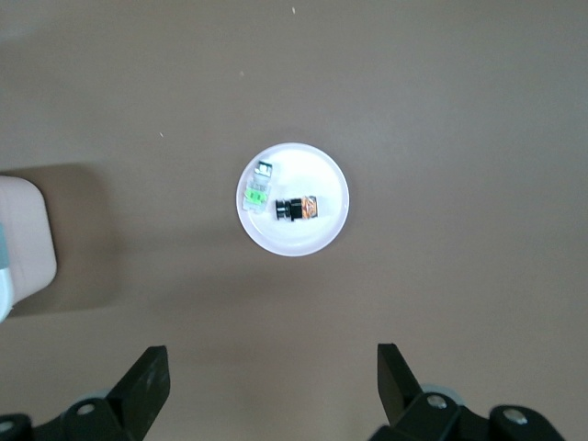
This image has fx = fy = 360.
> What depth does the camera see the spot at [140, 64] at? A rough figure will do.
I'd estimate 58 cm.
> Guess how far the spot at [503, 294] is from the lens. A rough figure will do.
The depth is 61 cm.
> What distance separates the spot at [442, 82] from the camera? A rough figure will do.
I'd estimate 57 cm.
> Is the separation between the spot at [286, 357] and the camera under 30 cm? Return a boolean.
false
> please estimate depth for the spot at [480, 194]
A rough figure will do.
It's about 59 cm away.
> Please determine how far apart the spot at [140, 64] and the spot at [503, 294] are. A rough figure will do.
Somewhere around 73 cm.
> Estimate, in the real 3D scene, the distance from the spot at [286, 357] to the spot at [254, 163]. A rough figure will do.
It comes to 35 cm.
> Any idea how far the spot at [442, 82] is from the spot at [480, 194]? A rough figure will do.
~19 cm
